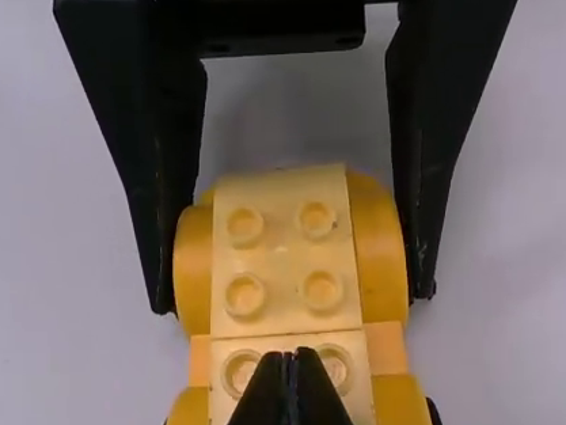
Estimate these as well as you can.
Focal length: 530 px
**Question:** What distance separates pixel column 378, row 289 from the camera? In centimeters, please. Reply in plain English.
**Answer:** The depth of pixel column 378, row 289 is 12.3 cm.

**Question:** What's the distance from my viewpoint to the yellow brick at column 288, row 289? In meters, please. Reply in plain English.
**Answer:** The distance between the lens and the yellow brick at column 288, row 289 is 0.119 m.

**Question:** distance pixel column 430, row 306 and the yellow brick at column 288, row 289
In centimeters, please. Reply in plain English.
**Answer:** The vector from pixel column 430, row 306 to the yellow brick at column 288, row 289 has a length of 4.8 cm.

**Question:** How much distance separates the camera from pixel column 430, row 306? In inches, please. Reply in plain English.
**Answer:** The estimated depth of pixel column 430, row 306 from the camera is 5.7 in.

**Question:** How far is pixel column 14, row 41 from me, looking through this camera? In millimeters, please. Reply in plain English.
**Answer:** Relative to the camera, pixel column 14, row 41 sits at a depth of 212 mm.

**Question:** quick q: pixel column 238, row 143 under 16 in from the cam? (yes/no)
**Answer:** Yes.

